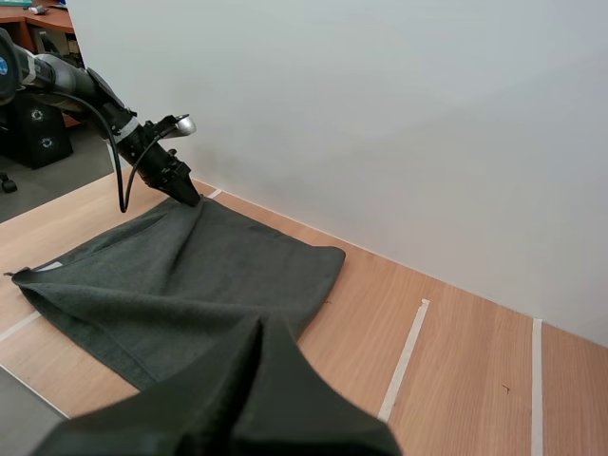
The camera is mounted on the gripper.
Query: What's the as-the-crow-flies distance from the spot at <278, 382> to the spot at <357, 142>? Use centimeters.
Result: 51.7 centimeters
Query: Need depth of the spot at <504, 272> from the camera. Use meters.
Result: 0.551 meters from the camera.
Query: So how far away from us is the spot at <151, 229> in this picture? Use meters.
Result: Somewhere near 0.632 meters.
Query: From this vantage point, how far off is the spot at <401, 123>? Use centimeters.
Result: The camera is 50.8 centimeters from the spot at <401, 123>.
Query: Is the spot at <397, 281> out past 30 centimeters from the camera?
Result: yes
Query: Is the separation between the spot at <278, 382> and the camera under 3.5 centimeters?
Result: no
